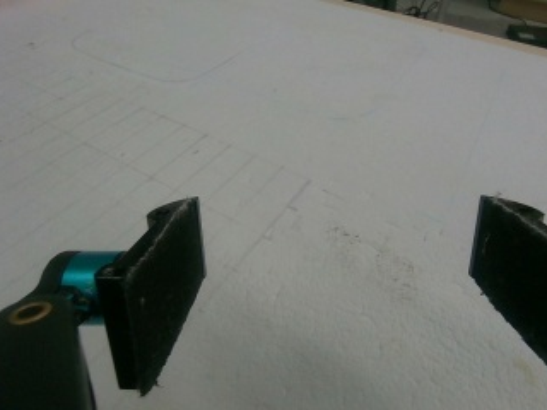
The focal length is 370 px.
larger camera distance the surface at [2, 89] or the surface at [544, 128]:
the surface at [2, 89]
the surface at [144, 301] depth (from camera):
7.2 cm
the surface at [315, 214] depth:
19.6 cm
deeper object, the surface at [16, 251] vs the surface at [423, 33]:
the surface at [423, 33]
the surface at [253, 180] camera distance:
21.5 cm
